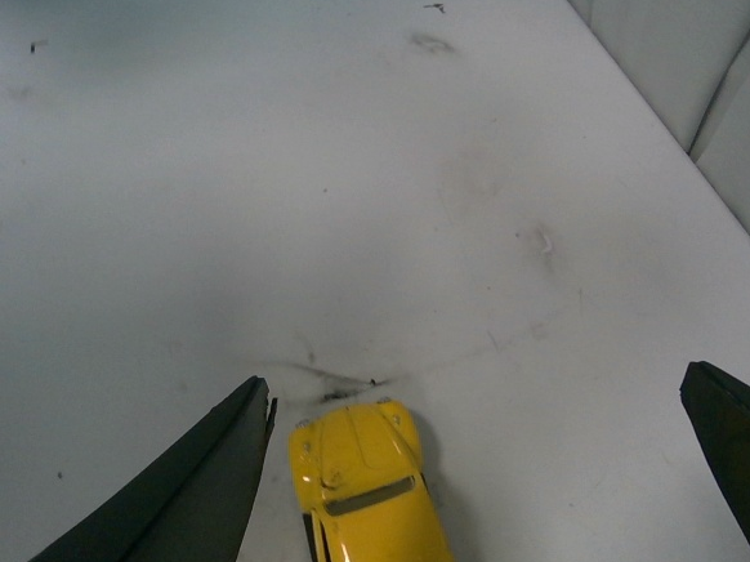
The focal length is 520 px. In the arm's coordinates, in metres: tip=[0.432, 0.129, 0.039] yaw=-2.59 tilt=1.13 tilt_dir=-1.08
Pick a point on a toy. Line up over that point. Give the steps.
Toy: pixel (364, 478)
Going straight down, the gripper lands at: (398, 473)
Offset right in the picture ≈ -0.011 m
Offset up in the picture ≈ -0.003 m
Picture right, in the arm's axes = (cos(yaw), sin(yaw)) = (cos(-2.59), sin(-2.59)) = (-0.852, -0.524)
Picture up, in the arm's axes = (-sin(yaw), cos(yaw)) = (0.524, -0.852)
Move = offset right * picture right + offset up * picture up = -0.011 * (-0.852, -0.524) + (-0.003) * (0.524, -0.852) = (0.008, 0.008) m
New position = tip + move = (0.432, 0.129) + (0.008, 0.008) = (0.440, 0.137) m
Distance to move = sqrt(0.008^2 + 0.008^2) = 0.011 m
Lined up before the move (within 0.02 m)? 0.011 < 0.02, so yes
